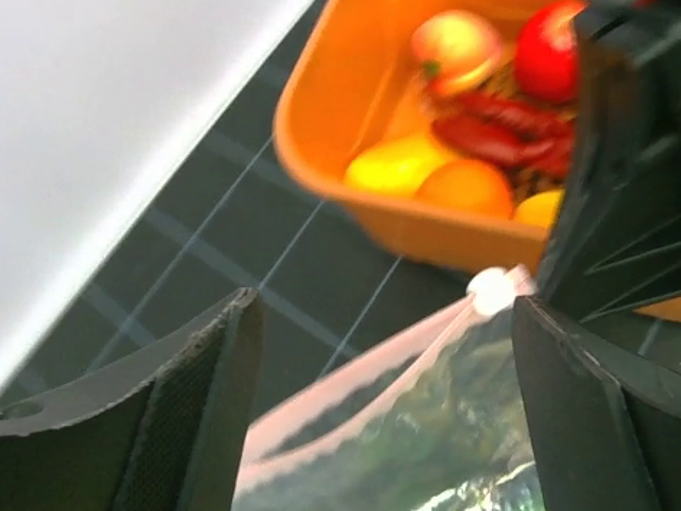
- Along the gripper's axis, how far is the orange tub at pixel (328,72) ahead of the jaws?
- 12.2in
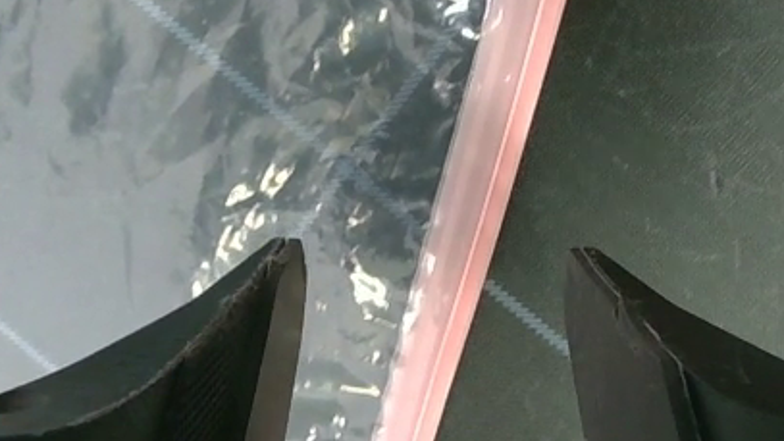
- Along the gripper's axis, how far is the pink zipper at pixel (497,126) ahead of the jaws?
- 1.3in
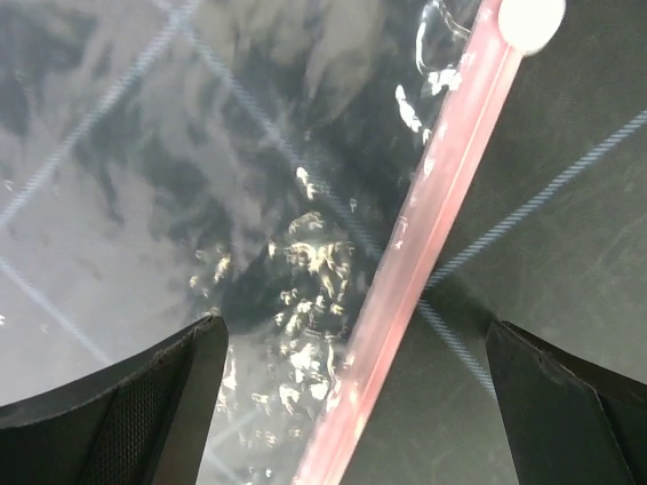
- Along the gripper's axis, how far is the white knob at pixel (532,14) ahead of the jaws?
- 1.9in
